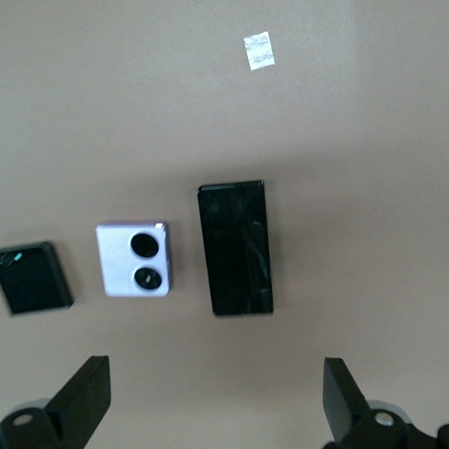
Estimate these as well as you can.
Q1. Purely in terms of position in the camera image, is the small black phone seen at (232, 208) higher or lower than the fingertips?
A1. higher

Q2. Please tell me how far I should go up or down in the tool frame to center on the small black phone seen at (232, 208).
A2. 6 centimetres up

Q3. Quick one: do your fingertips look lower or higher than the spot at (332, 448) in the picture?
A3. higher

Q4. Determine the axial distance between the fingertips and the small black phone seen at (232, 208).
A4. 23 centimetres

